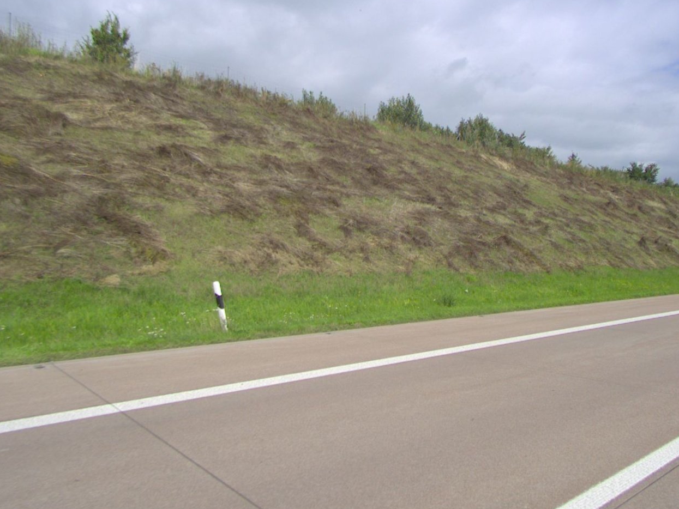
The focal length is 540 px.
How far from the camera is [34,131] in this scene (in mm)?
16971

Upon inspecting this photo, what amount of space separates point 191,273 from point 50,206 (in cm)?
410

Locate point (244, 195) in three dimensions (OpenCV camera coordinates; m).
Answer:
(-3.36, -2.01, 19.25)

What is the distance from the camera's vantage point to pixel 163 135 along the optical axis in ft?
68.3

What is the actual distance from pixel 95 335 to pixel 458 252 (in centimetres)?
1607

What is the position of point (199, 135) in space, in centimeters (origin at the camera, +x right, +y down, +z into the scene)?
(-574, -468, 2217)

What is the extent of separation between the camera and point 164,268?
1400 centimetres

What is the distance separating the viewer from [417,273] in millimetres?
19578

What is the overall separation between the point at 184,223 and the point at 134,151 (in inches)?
175

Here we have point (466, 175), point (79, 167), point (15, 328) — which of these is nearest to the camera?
point (15, 328)

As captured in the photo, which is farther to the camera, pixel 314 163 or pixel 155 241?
pixel 314 163

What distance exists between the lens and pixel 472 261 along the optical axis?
22.8m

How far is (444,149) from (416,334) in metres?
29.8

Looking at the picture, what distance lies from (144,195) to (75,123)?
4.69 meters

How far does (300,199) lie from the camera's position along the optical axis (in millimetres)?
20721

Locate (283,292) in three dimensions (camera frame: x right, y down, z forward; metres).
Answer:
(-1.55, 1.03, 15.08)

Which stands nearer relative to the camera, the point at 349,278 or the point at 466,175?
the point at 349,278

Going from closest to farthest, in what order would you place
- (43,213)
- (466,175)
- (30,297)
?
(30,297)
(43,213)
(466,175)

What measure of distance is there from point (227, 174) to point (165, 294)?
25.5ft

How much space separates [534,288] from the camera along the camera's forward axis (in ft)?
70.4

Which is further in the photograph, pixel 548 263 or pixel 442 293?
pixel 548 263

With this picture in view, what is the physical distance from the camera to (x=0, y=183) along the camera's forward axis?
14.1 m

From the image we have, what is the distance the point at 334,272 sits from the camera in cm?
1720
